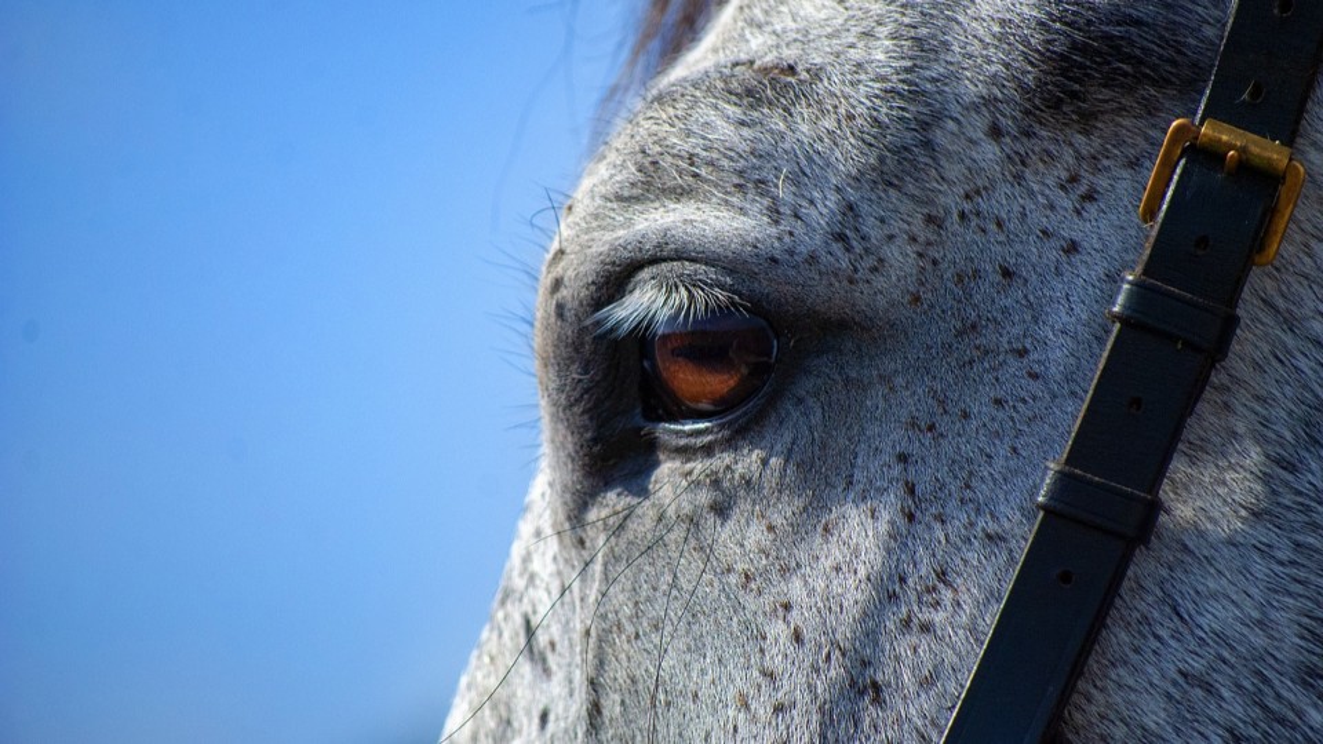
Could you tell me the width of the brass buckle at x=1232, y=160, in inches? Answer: About 1.1 inches.
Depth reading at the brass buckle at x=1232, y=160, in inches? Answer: About 13.1 inches.
